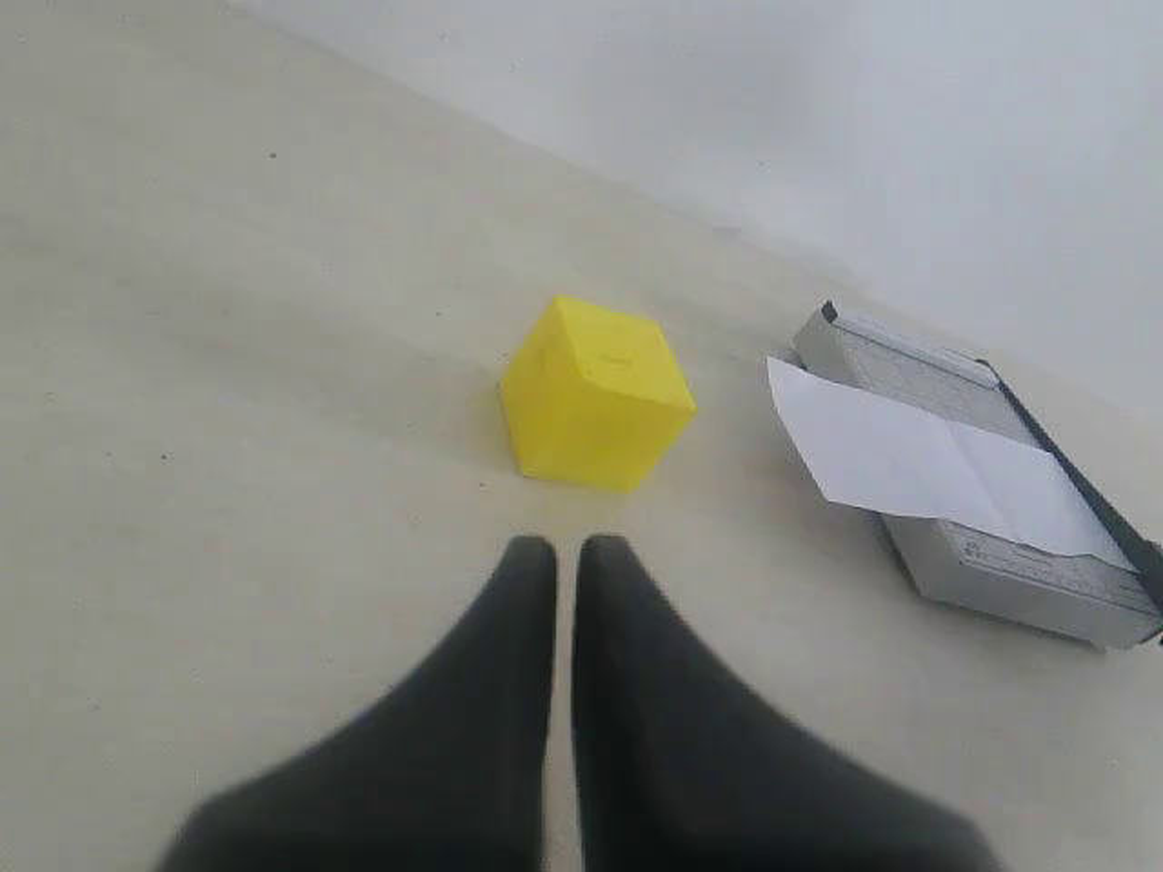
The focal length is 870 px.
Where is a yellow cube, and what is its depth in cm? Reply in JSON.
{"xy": [595, 398], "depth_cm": 36.6}
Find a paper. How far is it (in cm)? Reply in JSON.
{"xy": [878, 453], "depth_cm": 50.1}
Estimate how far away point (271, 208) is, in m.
0.448
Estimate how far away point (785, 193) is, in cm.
71.9
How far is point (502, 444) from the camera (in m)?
0.405
